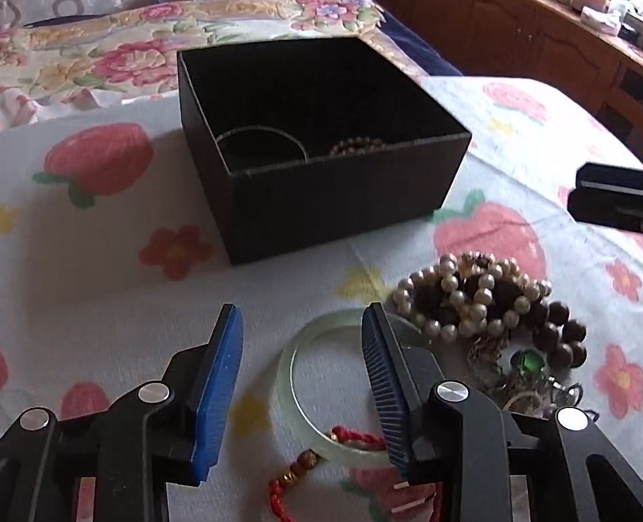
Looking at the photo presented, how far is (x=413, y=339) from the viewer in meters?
0.179

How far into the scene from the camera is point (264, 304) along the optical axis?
18.1cm

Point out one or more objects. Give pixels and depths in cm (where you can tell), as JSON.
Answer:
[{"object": "bead bracelet", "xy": [358, 144]}, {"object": "black open box", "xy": [345, 187], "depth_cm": 17.8}, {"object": "thin bangle", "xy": [262, 144]}, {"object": "floral quilt", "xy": [106, 48], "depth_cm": 89.2}, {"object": "pale green jade bangle", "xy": [288, 379]}, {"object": "red cord bracelet", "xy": [305, 512]}]

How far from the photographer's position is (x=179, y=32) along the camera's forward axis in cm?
97.3

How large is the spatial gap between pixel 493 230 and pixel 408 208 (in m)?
0.061

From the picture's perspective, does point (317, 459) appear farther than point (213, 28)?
No

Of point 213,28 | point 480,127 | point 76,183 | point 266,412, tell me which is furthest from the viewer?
point 213,28

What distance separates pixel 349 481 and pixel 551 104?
1.377 feet

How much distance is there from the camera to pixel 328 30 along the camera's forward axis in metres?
1.099

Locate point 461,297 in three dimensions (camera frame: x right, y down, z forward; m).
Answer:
(0.062, 0.017, 0.174)

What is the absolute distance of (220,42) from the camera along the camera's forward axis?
962 mm

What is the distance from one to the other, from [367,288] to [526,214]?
13.3cm

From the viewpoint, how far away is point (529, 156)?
11.51 inches

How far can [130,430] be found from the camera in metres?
0.066

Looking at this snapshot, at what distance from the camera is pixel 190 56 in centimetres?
21.4

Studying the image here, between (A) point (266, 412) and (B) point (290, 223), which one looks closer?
(A) point (266, 412)

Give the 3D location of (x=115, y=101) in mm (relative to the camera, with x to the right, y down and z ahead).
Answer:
(-412, -312, 695)

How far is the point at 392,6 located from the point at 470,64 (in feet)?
2.079
